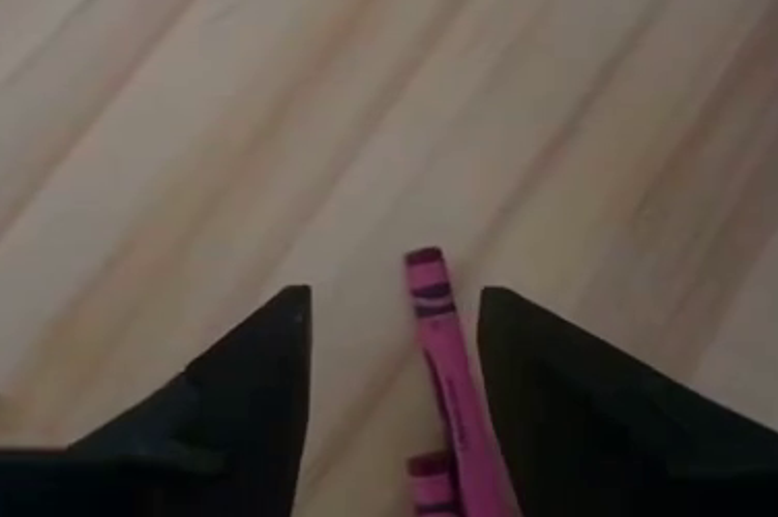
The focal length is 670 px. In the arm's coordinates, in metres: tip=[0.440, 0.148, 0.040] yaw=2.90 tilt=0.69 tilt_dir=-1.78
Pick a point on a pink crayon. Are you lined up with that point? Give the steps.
Pink crayon: pixel (481, 470)
Going straight down, the gripper lands at: (391, 349)
Error right in the picture ≈ 0.017 m
Error up in the picture ≈ -0.025 m
Picture right, in the arm's axes = (cos(yaw), sin(yaw)) = (cos(2.90), sin(2.90)) = (-0.971, 0.239)
Picture up, in the arm's axes = (-sin(yaw), cos(yaw)) = (-0.239, -0.971)
Move = error right * picture right + error up * picture up = 0.017 * (-0.971, 0.239) + (-0.025) * (-0.239, -0.971) = (-0.011, 0.028) m
Goal = tip + move = (0.440, 0.148) + (-0.011, 0.028) = (0.429, 0.176) m
Distance to move = sqrt((-0.011)^2 + 0.028^2) = 0.030 m
Lined up (within 0.02 m)? 0.030 >= 0.02, so no
